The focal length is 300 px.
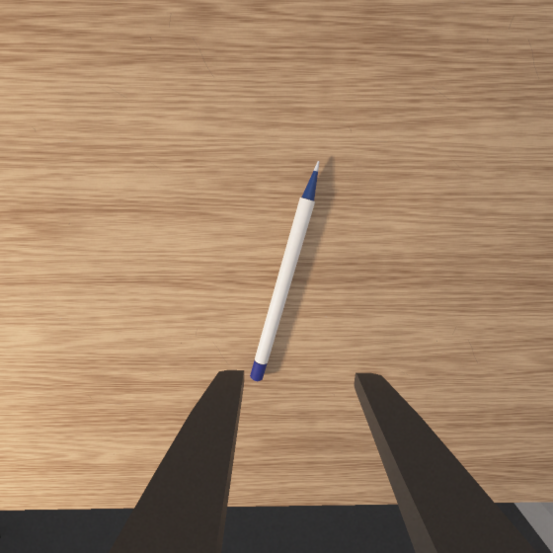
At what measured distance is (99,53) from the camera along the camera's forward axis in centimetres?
16.3

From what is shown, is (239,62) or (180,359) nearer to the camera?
(239,62)

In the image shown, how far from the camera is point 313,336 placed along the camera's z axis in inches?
8.37

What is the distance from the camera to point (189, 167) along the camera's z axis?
7.07 inches

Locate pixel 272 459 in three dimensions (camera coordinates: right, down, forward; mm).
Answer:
(-4, 147, 244)

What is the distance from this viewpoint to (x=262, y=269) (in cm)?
19.8

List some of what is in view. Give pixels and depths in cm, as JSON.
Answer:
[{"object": "pen", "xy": [284, 276], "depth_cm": 19.0}]

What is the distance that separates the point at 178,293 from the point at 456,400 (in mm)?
219

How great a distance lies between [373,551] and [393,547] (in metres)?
0.092

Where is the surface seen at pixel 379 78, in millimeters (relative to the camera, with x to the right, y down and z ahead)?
(57, -109, 168)

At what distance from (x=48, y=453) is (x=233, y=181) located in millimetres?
255

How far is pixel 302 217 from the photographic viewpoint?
0.590 ft

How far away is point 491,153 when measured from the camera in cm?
18.0

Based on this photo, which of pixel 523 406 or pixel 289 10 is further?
pixel 523 406

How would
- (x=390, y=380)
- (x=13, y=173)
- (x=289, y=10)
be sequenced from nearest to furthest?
(x=289, y=10) < (x=13, y=173) < (x=390, y=380)

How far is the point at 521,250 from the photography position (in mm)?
197

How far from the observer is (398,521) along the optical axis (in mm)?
1348

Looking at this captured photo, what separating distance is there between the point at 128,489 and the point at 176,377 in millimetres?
117
